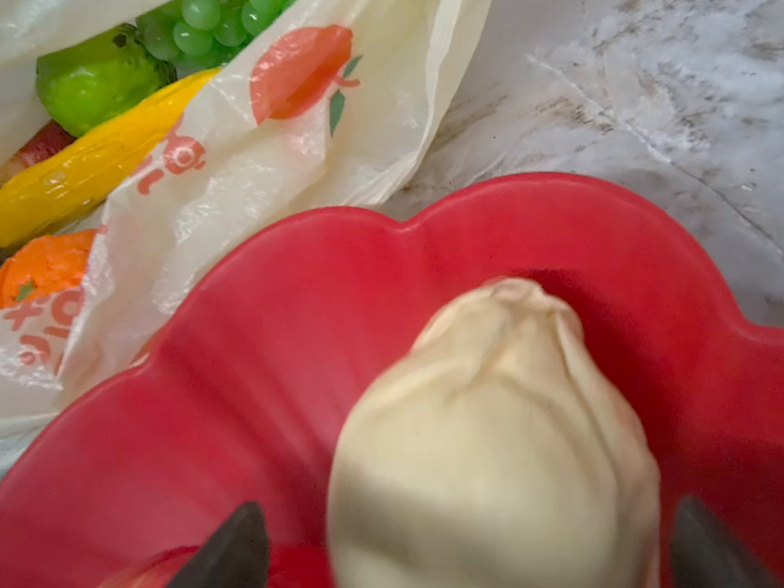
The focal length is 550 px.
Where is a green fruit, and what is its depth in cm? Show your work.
Position in the image: (103, 74)
Edge pixels: (44, 106), (144, 50)
Apparent size = √((144 − 44)² + (106 − 50)²) = 115 px
True size ≈ 6.2 cm
Depth = focal length × true size / apparent size = 550 × 6.2 / 115 = 29.7 cm
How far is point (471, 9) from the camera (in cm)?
17.1
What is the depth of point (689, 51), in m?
0.214
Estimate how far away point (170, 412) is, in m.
0.167
